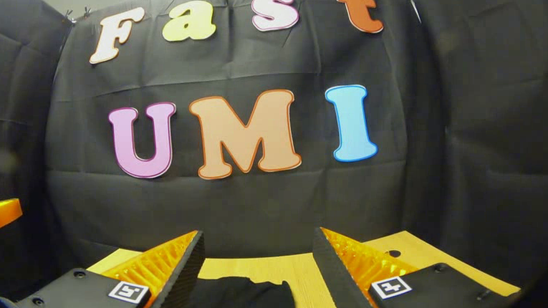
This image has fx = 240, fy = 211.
**Question:** Find the distance between the spot at pixel (384,204) and the camera. (in inches)
**Answer:** 30.6 inches

**Question:** camera to the spot at pixel (59,75) distance pls
(in inches)
**Answer:** 28.3 inches

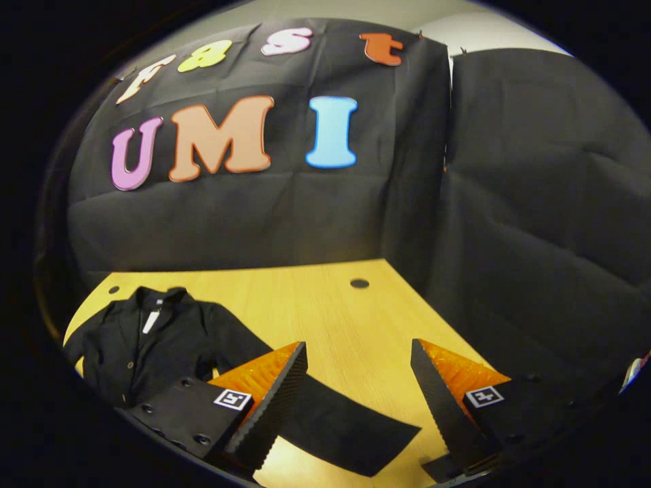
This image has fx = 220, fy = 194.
**Question:** Find the distance between the desk @ (331,318) and the camera. (in inches)
**Answer:** 17.1 inches

**Question:** camera to the spot at pixel (248,188) distance pls
(in inches)
**Answer:** 26.0 inches

